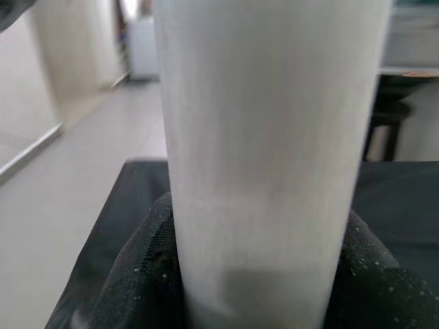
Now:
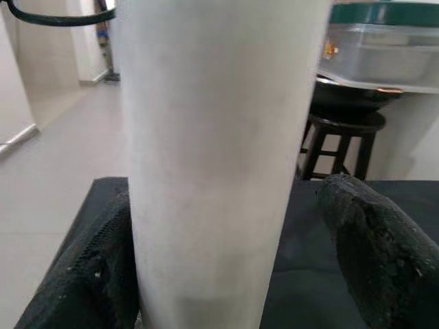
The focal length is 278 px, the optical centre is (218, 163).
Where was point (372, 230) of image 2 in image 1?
on the gripper
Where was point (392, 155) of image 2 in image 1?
[421, 144]
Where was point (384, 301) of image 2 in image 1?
on the gripper
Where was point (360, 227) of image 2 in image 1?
on the gripper
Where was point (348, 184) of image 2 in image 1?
on the gripper
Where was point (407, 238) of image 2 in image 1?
on the gripper
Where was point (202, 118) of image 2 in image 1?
out of view
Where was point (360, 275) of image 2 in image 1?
on the gripper
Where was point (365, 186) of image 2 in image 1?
on the gripper
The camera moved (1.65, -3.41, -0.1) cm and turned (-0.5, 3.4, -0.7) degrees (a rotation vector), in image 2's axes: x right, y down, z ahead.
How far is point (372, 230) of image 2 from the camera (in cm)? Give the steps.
Same point in image 1: it moves with the camera, so can't triangulate
Depth ≈ 6.8 cm
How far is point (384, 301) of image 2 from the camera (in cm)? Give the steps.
Same point in image 1: it moves with the camera, so can't triangulate
Depth ≈ 6.3 cm
